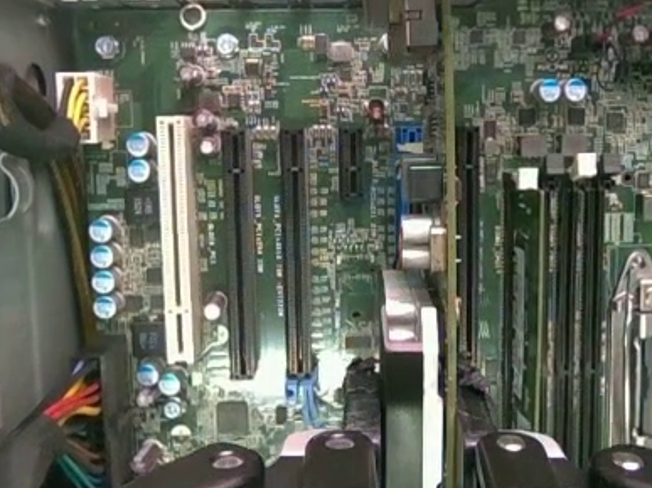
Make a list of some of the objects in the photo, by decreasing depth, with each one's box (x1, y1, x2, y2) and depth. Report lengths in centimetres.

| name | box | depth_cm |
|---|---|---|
| black pcie slot | [499, 173, 517, 427] | 25.1 |
| black ram slot | [549, 177, 580, 448] | 25.0 |
| black pcie slot | [575, 180, 605, 466] | 24.6 |
| black pcie slot | [457, 126, 480, 363] | 23.7 |
| black ram slot | [337, 126, 367, 200] | 23.4 |
| black pcie slot | [222, 131, 259, 379] | 23.3 |
| black pcie slot | [280, 130, 313, 377] | 23.3 |
| white pci slot | [157, 116, 202, 365] | 22.6 |

